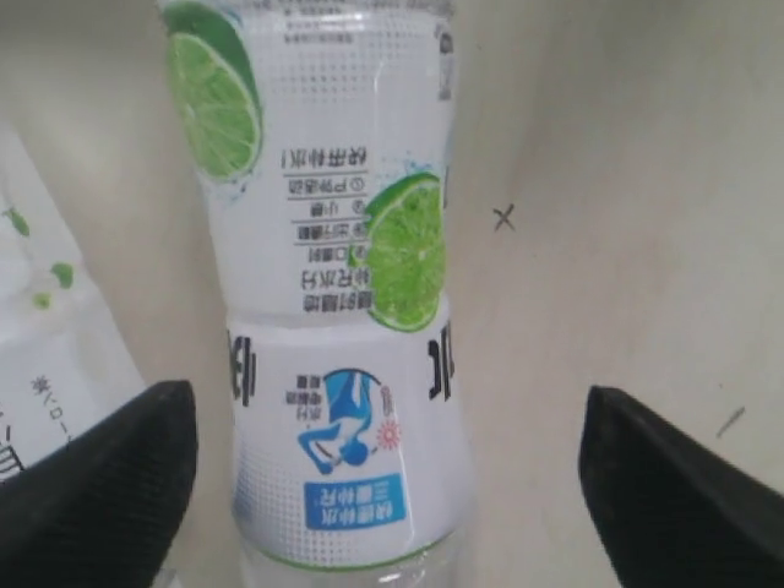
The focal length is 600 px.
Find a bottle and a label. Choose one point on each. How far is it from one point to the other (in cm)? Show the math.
Bottle: at (314, 104), depth: about 12.0 cm
Label: at (355, 472), depth: about 13.9 cm
Offset across the image: about 8.0 cm
Depth offset = 13.9 - 12.0 = 1.9 cm
Total distance = sqrt(offset across the image^2 + depth offset^2) = sqrt(8.0^2 + 1.9^2) = 8.2 cm
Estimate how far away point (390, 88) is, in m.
0.124
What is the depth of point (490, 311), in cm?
20.0
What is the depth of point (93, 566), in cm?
8.2
